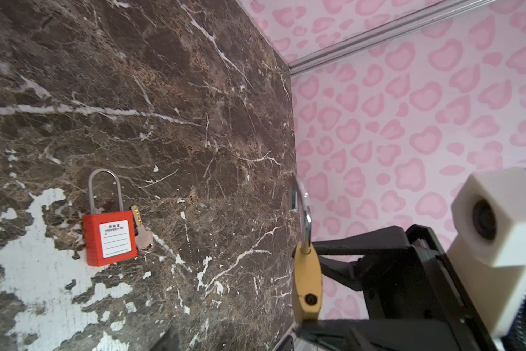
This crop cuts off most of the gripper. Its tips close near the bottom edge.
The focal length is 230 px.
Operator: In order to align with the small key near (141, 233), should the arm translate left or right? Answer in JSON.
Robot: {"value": "left"}
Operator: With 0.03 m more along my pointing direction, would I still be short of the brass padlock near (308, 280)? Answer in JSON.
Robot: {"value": true}
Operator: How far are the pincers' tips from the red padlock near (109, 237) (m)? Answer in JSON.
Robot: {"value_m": 0.192}
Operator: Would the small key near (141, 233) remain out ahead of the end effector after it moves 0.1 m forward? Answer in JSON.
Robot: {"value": true}
